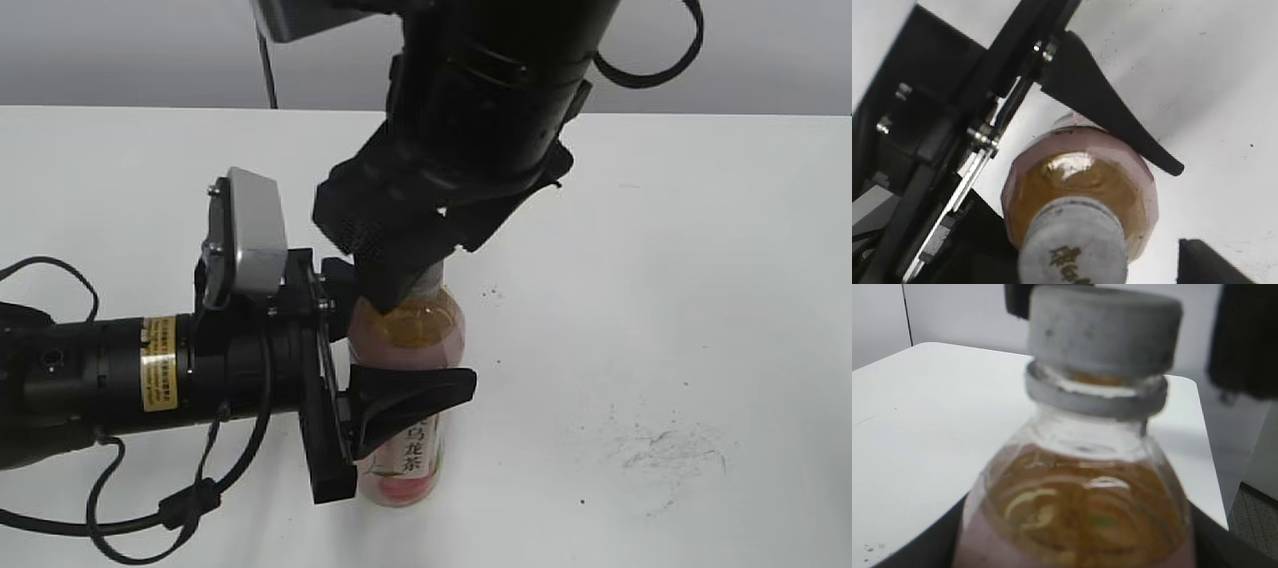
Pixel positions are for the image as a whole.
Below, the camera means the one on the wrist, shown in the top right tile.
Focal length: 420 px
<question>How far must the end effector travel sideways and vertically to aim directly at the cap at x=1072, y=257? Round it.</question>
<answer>left 0 cm and up 1 cm</answer>
